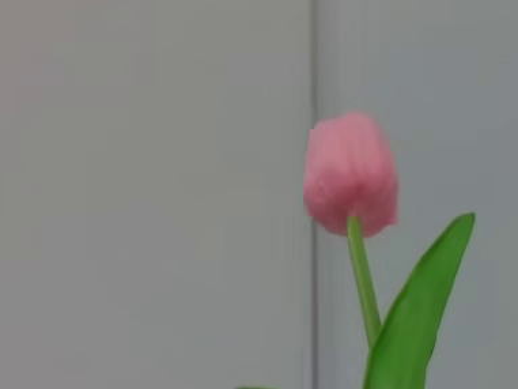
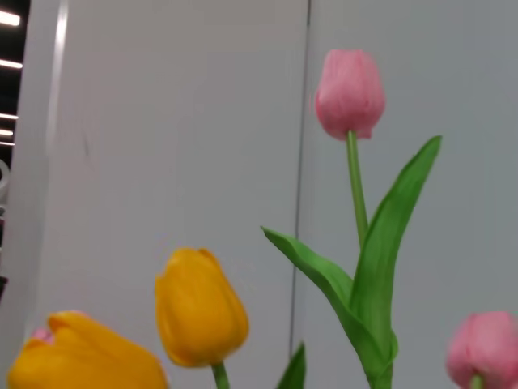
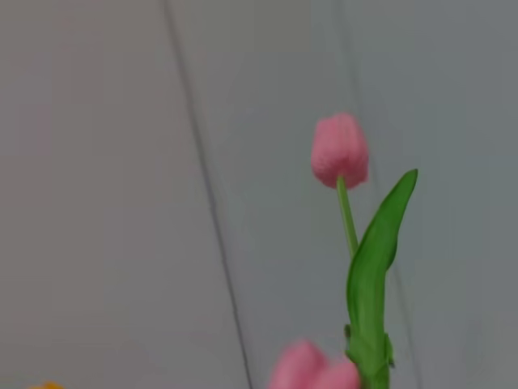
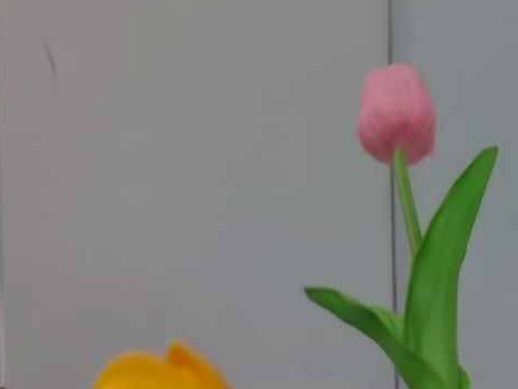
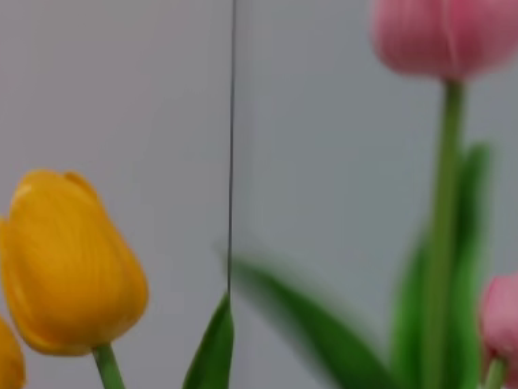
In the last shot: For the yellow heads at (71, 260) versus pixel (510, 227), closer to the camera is the yellow heads at (71, 260).
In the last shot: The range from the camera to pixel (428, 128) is 648 mm.
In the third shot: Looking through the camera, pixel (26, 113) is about 748 mm away.
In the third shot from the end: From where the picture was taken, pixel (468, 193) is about 488 mm away.
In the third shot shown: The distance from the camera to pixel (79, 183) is 767 mm.
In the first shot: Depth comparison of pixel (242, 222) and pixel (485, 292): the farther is pixel (242, 222).
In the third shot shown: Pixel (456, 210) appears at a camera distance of 498 mm.
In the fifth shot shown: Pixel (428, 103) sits 649 mm from the camera.
